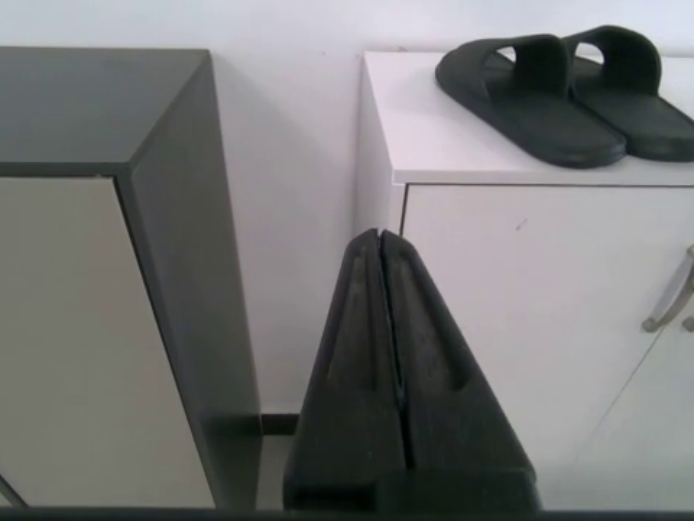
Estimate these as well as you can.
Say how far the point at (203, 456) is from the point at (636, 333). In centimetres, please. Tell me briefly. About 44.5 cm, straight-line.
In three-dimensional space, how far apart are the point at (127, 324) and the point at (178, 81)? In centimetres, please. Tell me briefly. Looks like 21.2 cm.
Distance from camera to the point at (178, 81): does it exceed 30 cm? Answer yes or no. yes
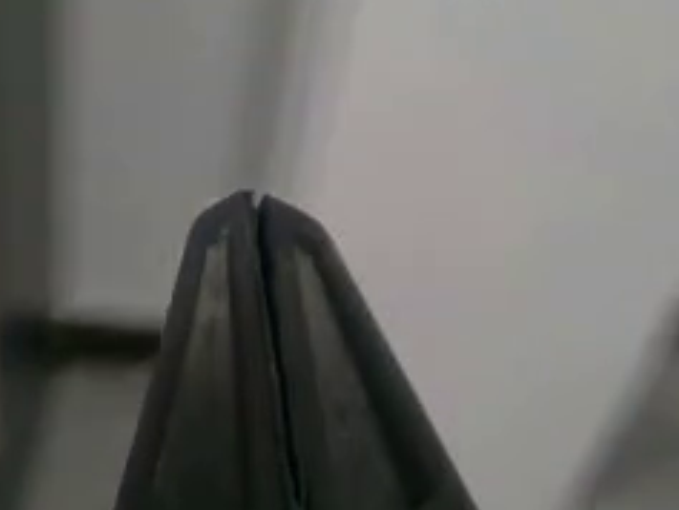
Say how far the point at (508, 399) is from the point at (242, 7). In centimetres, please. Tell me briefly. About 34.8 cm, straight-line.
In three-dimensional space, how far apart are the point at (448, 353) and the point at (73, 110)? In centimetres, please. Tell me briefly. Looks like 38.4 cm.
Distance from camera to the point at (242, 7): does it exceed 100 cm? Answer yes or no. no
